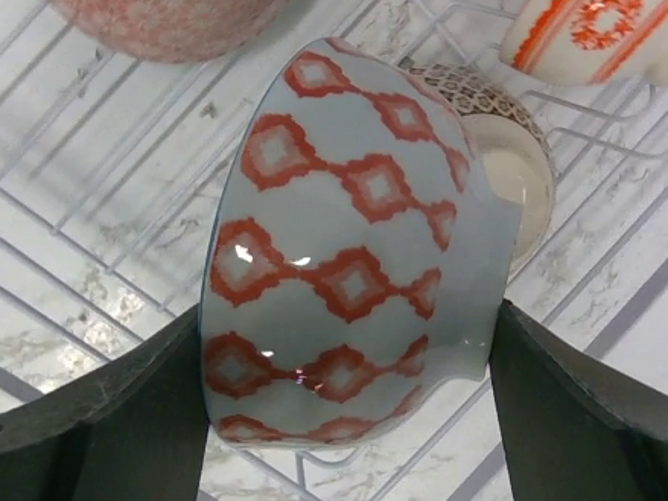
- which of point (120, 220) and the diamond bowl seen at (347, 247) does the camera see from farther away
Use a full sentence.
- In terms of distance to the camera, between point (120, 220) and the diamond bowl seen at (347, 247) the larger belongs to point (120, 220).
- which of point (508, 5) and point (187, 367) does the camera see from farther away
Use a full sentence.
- In terms of distance to the camera, between point (508, 5) and point (187, 367) the larger belongs to point (508, 5).
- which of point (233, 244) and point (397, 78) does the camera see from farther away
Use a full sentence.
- In terms of distance to the camera, between point (233, 244) and point (397, 78) the larger belongs to point (397, 78).
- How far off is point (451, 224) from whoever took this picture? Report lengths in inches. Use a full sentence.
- From where the picture was taken, point (451, 224) is about 5.0 inches away.
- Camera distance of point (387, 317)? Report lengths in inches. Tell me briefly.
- Point (387, 317) lies at roughly 4.8 inches from the camera.
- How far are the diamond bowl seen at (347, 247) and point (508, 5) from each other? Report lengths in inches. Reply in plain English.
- Straight-line distance, the diamond bowl seen at (347, 247) to point (508, 5): 9.8 inches.
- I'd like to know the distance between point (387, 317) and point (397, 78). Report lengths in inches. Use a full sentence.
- A straight line from point (387, 317) to point (397, 78) would be 2.2 inches long.
